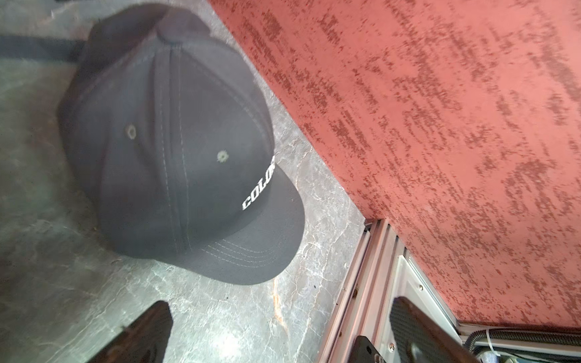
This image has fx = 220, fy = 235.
distance from camera to the surface at [347, 295]: 329 mm
distance from camera to the surface at [203, 163]: 142 mm
distance from camera to the surface at [415, 46]: 304 mm
distance from camera to the surface at [476, 219]: 376 mm
distance from camera to the surface at [415, 85]: 325 mm
distance from camera to the surface at [457, 352]: 67 mm
sensor-to-surface at [512, 113] distance: 292 mm
